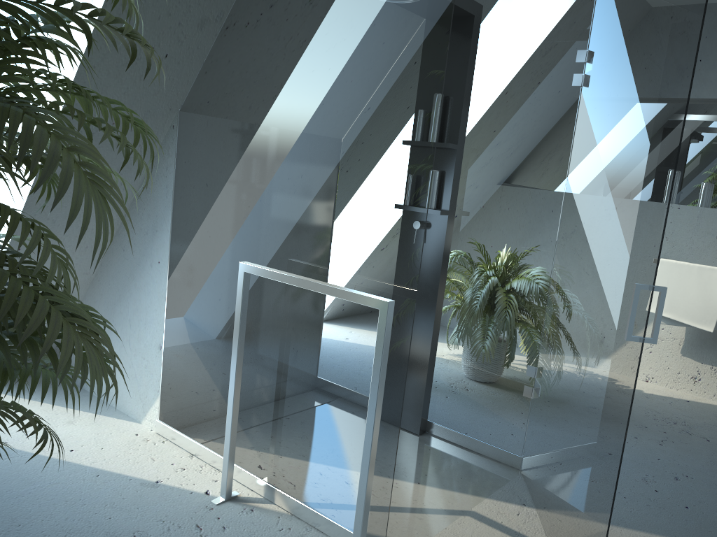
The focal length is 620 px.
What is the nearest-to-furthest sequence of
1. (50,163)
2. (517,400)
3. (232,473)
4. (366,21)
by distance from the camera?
1. (50,163)
2. (366,21)
3. (232,473)
4. (517,400)

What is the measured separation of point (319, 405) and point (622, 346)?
957 mm

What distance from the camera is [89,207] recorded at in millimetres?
879

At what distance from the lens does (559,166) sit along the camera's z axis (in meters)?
2.53

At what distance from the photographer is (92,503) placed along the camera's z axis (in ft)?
6.91

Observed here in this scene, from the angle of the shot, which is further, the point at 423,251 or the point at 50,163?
the point at 423,251

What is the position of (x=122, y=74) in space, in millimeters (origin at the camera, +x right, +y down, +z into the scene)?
(-835, -689, 2201)

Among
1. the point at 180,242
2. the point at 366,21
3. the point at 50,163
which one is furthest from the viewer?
the point at 180,242

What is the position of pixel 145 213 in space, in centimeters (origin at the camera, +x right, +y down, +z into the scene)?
(-91, -23, 265)

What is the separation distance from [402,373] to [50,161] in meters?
1.22

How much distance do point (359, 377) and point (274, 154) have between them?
0.82m

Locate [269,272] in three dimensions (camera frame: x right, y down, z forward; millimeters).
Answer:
(-288, 12, 2000)

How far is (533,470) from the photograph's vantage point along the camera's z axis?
2.49m

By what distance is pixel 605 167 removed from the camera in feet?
6.73

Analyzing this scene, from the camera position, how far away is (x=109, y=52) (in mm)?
2108

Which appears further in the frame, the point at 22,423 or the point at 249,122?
the point at 249,122

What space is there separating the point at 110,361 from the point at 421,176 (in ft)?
3.31

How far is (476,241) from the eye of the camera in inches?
110

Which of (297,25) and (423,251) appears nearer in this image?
(297,25)

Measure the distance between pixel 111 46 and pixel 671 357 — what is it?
3.84m

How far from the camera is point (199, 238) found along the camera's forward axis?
2429 mm

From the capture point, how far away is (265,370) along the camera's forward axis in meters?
2.22

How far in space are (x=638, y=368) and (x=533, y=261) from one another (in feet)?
3.49
